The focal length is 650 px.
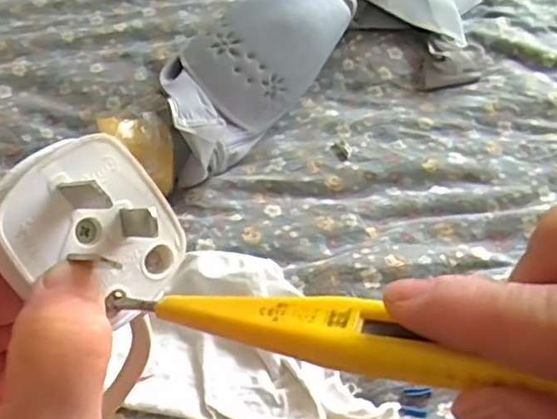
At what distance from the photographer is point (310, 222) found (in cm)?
42.6

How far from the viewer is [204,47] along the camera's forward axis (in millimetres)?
467

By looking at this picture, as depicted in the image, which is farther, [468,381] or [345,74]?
[345,74]

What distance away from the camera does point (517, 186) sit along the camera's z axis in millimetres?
448

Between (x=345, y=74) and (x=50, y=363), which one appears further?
(x=345, y=74)

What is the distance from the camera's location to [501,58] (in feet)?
1.784

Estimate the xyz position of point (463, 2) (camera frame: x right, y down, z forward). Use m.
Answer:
(0.173, -0.193, 0.609)

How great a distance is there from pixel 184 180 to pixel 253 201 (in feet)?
0.171

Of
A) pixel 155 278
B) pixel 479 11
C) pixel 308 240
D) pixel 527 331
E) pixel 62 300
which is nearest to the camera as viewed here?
pixel 527 331

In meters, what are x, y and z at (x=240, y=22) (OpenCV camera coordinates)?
(-0.028, -0.135, 0.467)

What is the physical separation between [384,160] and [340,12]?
5.39 inches

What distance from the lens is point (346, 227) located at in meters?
0.426

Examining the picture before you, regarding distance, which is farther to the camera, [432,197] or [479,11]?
[479,11]

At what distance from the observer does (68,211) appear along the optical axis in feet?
0.573

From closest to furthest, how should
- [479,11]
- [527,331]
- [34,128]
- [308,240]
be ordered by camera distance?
[527,331] → [308,240] → [34,128] → [479,11]

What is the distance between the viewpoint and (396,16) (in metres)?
0.536

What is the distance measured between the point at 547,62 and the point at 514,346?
0.462m

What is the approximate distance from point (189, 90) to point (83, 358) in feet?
1.050

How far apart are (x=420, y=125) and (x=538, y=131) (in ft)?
0.289

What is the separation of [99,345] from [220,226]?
0.893 ft

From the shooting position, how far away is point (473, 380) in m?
0.145

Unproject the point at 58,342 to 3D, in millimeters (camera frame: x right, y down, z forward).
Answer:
(-50, 30, 147)

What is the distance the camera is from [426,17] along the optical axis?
53.6cm
